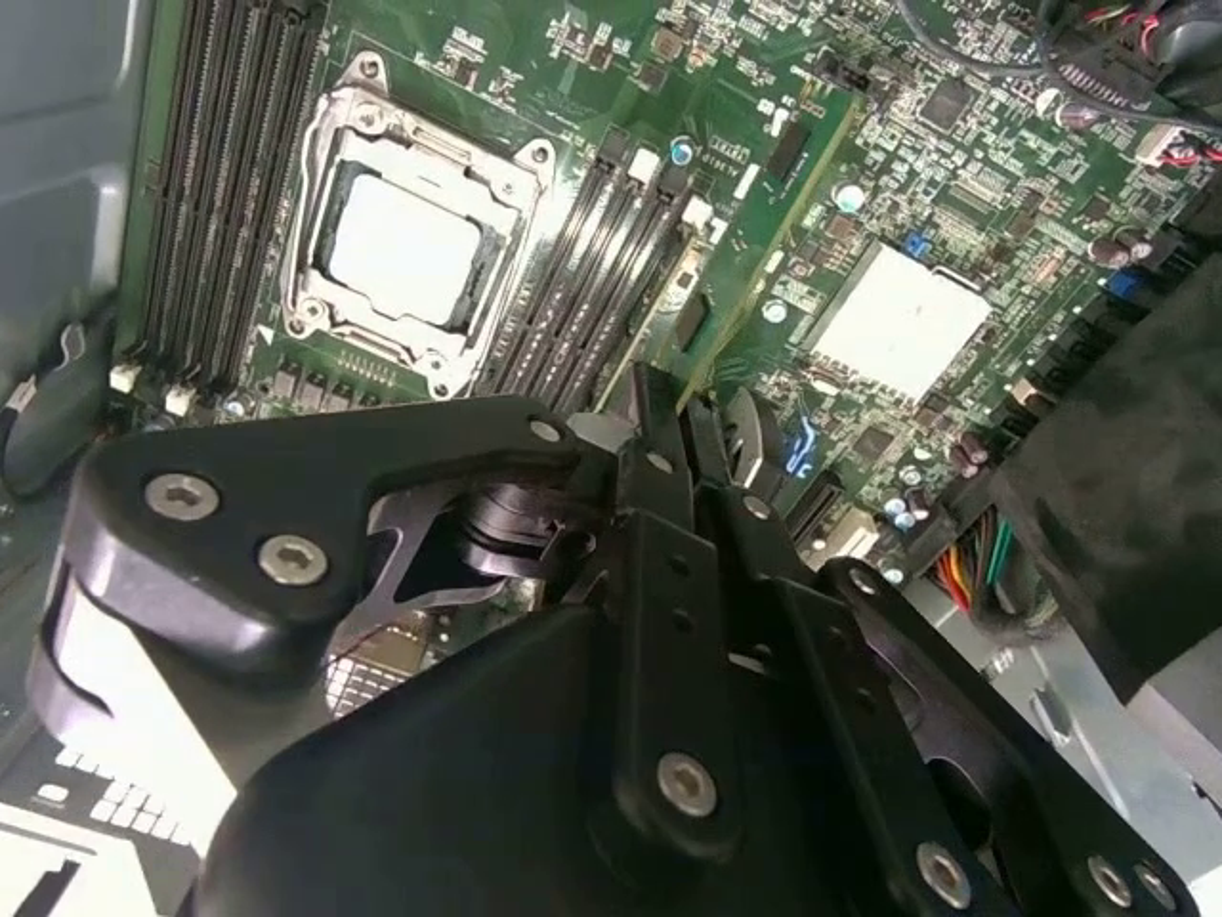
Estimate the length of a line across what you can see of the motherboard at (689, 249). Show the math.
Actual span ≈ 31.6 cm
Endpoints: (141, 137), (1079, 329)
Span in pixels = √((1079 - 141)² + (329 - 137)²) = 957 px
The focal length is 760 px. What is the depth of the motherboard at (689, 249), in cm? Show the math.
Distance from the camera = focal length · actual span / span in pixels = 760 · 31.6 / 957 = 25.1 cm
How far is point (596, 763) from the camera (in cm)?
6.8
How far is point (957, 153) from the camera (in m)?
0.230
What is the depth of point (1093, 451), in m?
0.225
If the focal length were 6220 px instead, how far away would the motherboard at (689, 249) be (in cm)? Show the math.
Distance from the camera = focal length · actual span / span in pixels = 6220 · 31.6 / 957 = 205.4 cm
